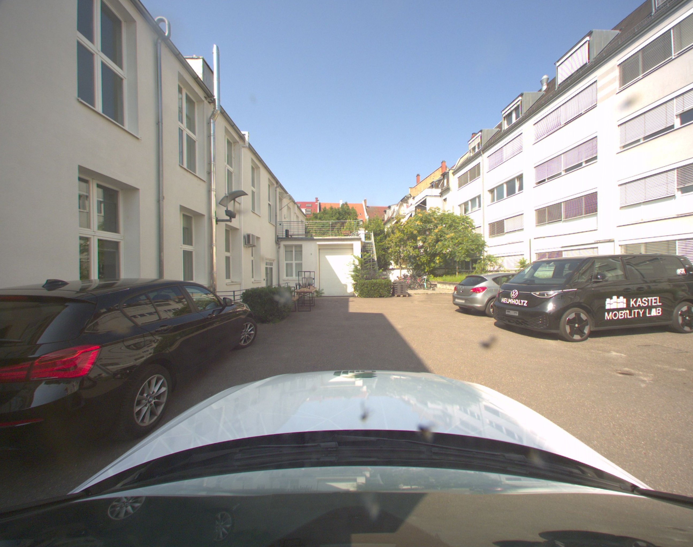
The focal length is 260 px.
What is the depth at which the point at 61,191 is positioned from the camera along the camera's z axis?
4483mm

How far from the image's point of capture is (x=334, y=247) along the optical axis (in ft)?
60.3

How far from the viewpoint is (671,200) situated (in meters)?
11.5

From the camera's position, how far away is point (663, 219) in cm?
1162

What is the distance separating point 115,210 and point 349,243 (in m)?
12.7

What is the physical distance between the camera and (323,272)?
18.5 meters

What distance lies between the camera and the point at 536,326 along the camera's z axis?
5728 mm

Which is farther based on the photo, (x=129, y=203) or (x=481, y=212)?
(x=481, y=212)

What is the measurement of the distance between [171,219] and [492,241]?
24225 mm

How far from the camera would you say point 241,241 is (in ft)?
38.7

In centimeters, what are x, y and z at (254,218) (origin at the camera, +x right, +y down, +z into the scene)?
(-510, -280, 1361)

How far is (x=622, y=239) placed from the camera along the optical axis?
43.4ft

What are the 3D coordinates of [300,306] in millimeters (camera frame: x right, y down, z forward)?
(-2227, 1506, 11421)

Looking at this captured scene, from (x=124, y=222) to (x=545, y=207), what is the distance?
73.7 ft

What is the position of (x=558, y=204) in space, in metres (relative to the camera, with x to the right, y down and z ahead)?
(13.47, -4.36, 16.87)

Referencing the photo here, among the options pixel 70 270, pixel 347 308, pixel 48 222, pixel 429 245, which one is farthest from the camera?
pixel 429 245

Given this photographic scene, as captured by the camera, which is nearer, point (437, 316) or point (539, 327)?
point (539, 327)

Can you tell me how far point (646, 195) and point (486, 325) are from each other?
12537 millimetres

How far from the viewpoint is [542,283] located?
240 inches

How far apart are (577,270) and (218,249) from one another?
36.1 feet

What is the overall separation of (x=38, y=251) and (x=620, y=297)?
36.6ft

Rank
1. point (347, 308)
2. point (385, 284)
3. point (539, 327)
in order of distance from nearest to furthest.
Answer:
point (539, 327), point (347, 308), point (385, 284)

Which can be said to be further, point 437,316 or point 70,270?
point 437,316
